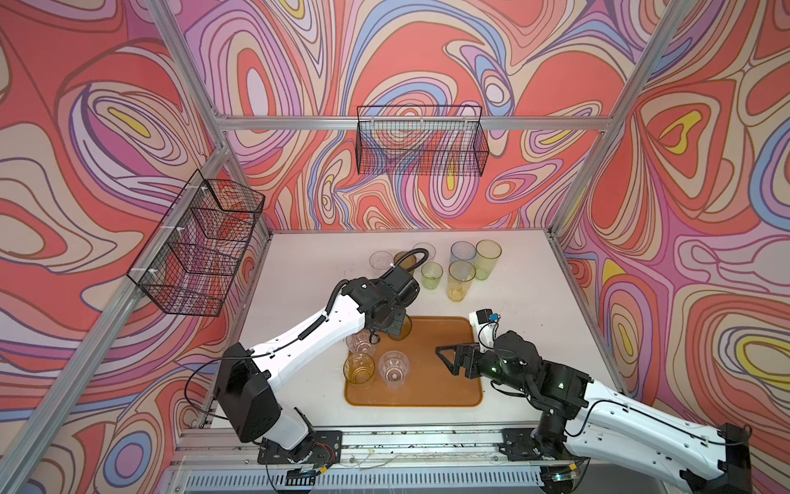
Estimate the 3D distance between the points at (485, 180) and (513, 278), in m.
0.373
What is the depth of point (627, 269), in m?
0.877
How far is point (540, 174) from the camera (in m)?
1.085
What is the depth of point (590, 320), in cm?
102.8
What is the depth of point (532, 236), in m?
1.249
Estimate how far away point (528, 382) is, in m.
0.543
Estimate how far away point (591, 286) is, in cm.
105.5
